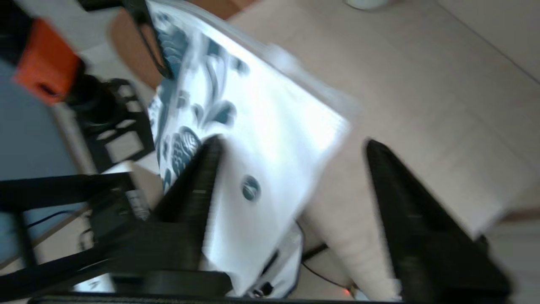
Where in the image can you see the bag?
[261, 127]

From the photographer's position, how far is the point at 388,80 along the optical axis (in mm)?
392

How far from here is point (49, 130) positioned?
1147mm

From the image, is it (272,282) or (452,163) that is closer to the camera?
(452,163)

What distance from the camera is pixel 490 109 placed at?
348mm

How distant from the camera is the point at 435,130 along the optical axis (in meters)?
0.355

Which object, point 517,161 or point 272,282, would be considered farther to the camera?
point 272,282

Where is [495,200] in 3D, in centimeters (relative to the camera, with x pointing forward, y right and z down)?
(31.4, 26.3, 5.7)

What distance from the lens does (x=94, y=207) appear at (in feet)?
0.961

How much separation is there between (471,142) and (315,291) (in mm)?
807

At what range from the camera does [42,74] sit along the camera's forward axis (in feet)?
1.368

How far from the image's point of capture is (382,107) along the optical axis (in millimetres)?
380

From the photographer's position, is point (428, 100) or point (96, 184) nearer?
point (96, 184)

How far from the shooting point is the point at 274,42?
436 millimetres

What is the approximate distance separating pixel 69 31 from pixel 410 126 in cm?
161.6

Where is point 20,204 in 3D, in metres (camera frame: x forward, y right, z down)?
(0.244, -0.226, 0.048)

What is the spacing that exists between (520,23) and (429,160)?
0.205m

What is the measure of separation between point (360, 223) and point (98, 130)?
56.0cm
